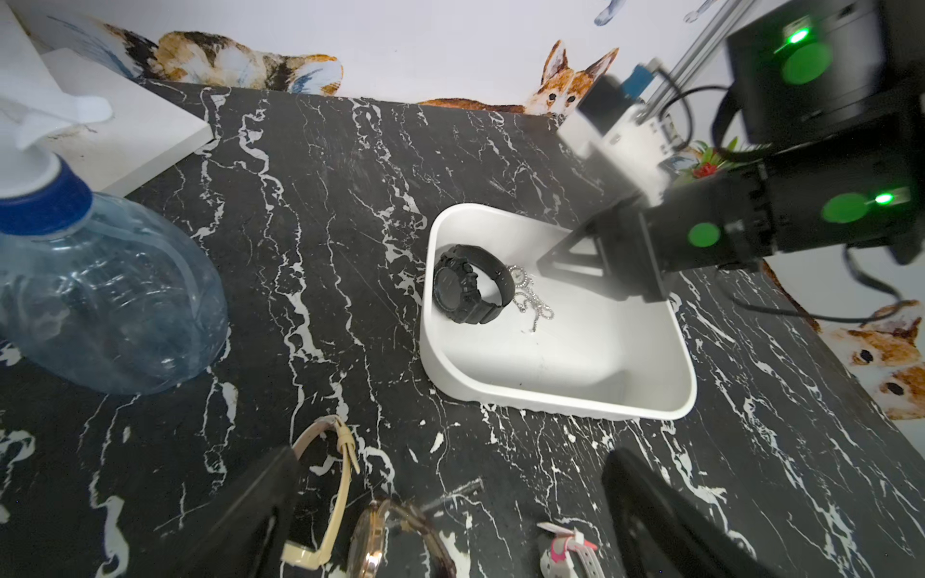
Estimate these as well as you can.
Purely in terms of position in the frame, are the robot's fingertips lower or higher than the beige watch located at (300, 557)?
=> Higher
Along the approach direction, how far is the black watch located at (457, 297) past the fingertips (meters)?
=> Approx. 0.175 m
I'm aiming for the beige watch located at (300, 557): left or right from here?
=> Left
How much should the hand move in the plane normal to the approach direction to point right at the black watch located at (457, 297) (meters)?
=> Right: 0.004 m / down: 0.046 m
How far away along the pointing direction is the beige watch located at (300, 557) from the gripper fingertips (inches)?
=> Approx. 1.0 in
